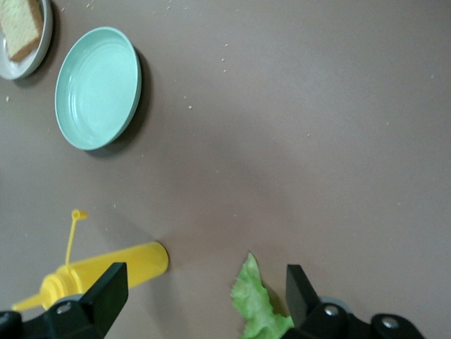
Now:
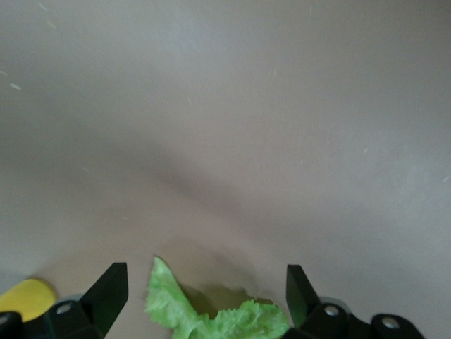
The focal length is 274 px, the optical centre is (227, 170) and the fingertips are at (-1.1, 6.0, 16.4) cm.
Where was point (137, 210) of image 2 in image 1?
[245, 211]
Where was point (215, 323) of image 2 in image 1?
[286, 325]
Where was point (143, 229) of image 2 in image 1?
[246, 227]
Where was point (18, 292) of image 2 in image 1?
[149, 248]
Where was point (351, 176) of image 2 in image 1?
out of view
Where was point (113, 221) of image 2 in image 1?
[225, 215]
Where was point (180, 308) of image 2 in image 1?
[258, 304]
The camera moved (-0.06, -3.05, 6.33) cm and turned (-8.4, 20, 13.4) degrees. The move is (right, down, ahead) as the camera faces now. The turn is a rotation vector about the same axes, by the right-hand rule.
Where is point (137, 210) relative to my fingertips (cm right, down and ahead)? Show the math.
Same point in image 1: (245, 211)
Lens distortion: small
Without the rotation = (245, 211) rotated by (8.4, -20, -13.4) degrees = (153, 177)
Disparity in y = 177 - 210 = -33 px
Pixels from centre = 177 - 170 = 7 px
Depth = (focal length * move down - pixels from centre * move ahead) / disparity = (274 * (-3.05) - 7 * 6.33) / (-33) = (-835.7 - 44.31) / (-33) = -880.01 / (-33) = 26.7 cm
Right of the camera = (x - centre x) * depth / focal length = (137 - 227) * 26.7 / 274 = -8.8 cm
Down from the camera = (y - centre y) * depth / focal length = (210 - 170) * 26.7 / 274 = 3.9 cm
From the fingertips = (right, down, depth) - fingertips = (-8.8, 3.9, 26.7) - (-1.1, 6.0, 16.4) = (-7.7, -2.1, 10.3) cm
Would closing now pinch that exact spot? no
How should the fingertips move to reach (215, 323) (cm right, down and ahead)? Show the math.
Same point in image 1: (286, 325)
Lens distortion: small
Without the rotation = (286, 325) rotated by (8.4, -20, -13.4) degrees = (216, 267)
Disparity in y = 267 - 323 = -56 px
Pixels from centre = 267 - 170 = 97 px
Depth = (focal length * move down - pixels from centre * move ahead) / disparity = (274 * (-3.05) - 97 * 6.33) / (-56) = (-835.7 - 614.01) / (-56) = -1449.71 / (-56) = 25.9 cm
Right of the camera = (x - centre x) * depth / focal length = (215 - 227) * 25.9 / 274 = -1.1 cm
Down from the camera = (y - centre y) * depth / focal length = (323 - 170) * 25.9 / 274 = 14.5 cm
From the fingertips = (right, down, depth) - fingertips = (-1.1, 14.5, 25.9) - (-1.1, 6.0, 16.4) = (0.0, 8.5, 9.5) cm
Would closing now pinch that exact spot? no
